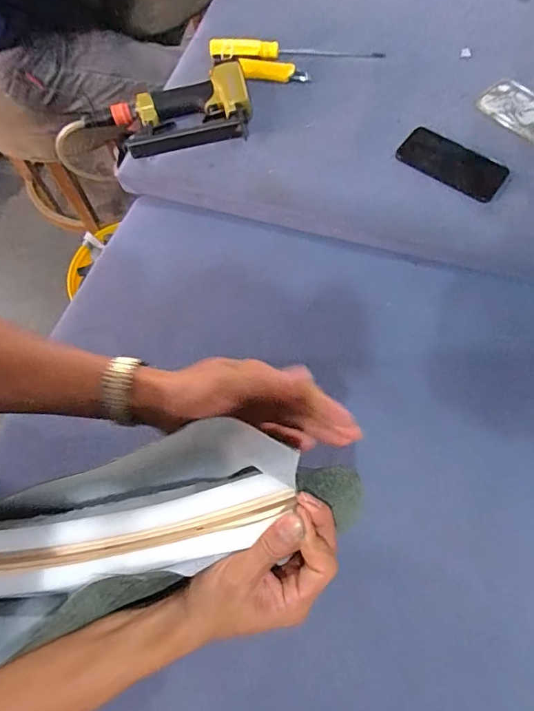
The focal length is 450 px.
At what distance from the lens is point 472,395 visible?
1.852 feet

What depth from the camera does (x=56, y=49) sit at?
38.14 inches

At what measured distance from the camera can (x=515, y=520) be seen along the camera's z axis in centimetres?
49.1

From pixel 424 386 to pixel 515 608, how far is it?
27.2 cm

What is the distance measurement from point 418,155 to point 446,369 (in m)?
0.333

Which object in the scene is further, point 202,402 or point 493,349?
point 493,349

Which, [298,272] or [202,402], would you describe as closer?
[202,402]

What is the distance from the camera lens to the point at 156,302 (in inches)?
26.88

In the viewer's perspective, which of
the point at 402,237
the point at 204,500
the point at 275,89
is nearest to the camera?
the point at 204,500

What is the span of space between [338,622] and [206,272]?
1.640 ft

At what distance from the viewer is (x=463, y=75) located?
73.5 centimetres

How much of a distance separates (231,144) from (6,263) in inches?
55.27

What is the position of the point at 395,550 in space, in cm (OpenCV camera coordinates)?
(15.0, 22.7, 49.8)

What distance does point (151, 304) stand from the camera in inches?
26.90

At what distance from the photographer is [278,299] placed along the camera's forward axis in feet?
2.140

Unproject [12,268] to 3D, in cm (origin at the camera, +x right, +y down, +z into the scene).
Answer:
(-94.7, -32.1, 177.7)

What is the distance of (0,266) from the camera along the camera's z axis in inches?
69.44

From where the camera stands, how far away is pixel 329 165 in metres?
0.681

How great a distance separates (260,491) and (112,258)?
48.8cm

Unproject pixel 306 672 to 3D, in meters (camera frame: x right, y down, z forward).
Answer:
(0.045, 0.350, 0.476)

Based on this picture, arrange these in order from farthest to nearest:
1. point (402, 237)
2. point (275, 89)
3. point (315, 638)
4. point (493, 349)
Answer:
point (275, 89) → point (402, 237) → point (493, 349) → point (315, 638)

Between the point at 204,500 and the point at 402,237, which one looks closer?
the point at 204,500

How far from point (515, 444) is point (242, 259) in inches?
17.92
